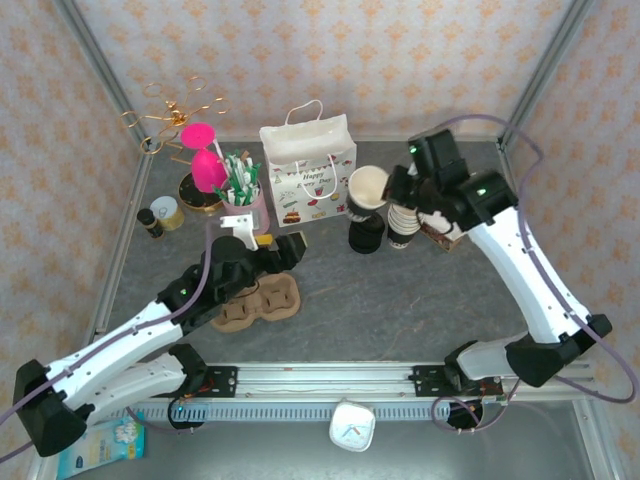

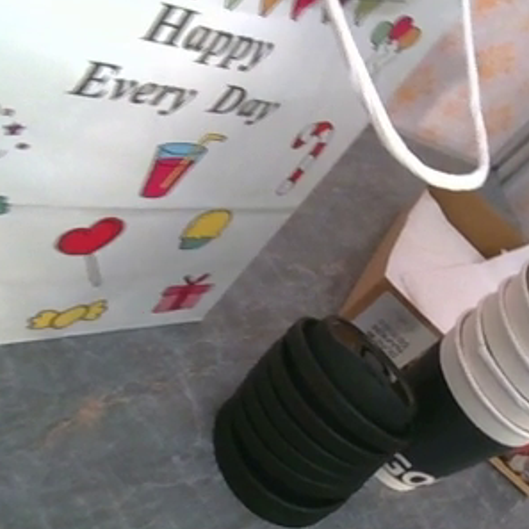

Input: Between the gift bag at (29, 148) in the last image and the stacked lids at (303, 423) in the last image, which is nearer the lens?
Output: the gift bag
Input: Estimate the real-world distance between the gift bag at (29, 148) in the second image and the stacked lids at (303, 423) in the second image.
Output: approximately 17.6 cm
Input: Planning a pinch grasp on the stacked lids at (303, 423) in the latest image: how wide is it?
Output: approximately 11.0 cm
